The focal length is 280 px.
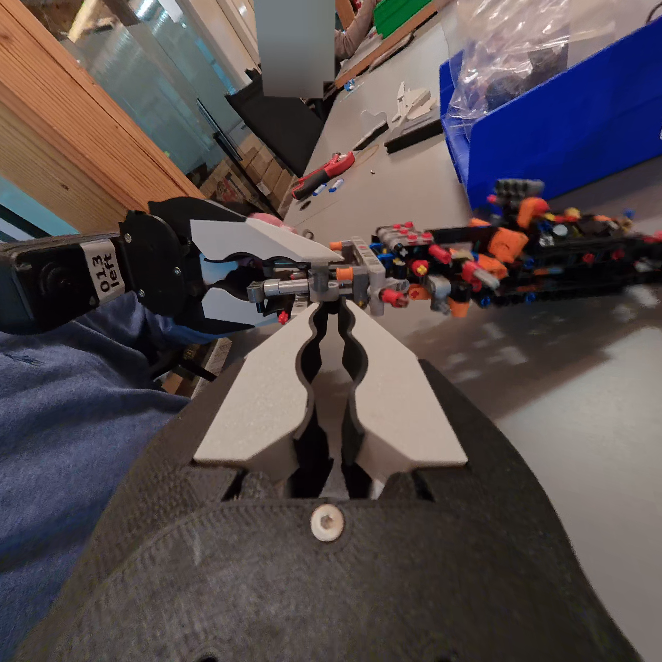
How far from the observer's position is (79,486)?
21.6 cm

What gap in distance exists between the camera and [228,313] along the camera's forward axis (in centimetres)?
19.8

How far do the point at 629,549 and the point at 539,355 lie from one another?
10.5cm

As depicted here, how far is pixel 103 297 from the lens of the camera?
0.184 m

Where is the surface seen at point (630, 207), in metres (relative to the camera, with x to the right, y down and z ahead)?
(0.230, -0.095, 0.214)

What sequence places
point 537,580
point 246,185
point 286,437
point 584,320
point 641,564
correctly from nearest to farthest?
point 537,580 → point 286,437 → point 641,564 → point 584,320 → point 246,185

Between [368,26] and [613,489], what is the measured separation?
2.145m

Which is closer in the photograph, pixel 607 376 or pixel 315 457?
pixel 607 376

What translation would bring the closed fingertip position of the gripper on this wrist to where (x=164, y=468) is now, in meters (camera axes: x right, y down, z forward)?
(-0.037, 0.045, -0.091)

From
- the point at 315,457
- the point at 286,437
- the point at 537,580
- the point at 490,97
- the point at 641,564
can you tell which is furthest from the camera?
the point at 490,97

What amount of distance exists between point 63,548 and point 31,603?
1.12 inches

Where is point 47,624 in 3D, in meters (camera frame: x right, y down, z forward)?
(-0.042, 0.044, 0.041)

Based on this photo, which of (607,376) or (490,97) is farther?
(490,97)

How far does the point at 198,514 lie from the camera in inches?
1.98

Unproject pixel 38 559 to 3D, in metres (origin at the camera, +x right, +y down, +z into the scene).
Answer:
(-0.198, 0.155, 0.188)

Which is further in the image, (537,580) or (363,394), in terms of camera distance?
(363,394)

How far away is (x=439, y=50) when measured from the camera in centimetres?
77.5

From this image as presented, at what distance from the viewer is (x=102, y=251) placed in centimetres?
18.4

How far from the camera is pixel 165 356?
47.7 centimetres

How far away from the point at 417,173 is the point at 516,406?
1.281 feet

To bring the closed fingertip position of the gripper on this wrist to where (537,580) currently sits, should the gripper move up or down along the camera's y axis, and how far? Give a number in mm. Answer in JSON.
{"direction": "down", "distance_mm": 54}

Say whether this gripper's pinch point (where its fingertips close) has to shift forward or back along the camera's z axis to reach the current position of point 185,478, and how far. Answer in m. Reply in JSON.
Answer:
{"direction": "back", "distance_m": 0.093}

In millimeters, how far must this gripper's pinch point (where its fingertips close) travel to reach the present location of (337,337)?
167

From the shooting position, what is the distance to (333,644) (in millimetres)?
37

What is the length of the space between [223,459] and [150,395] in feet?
0.989

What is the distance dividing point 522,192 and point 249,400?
169mm

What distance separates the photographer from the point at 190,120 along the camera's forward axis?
2.944 metres
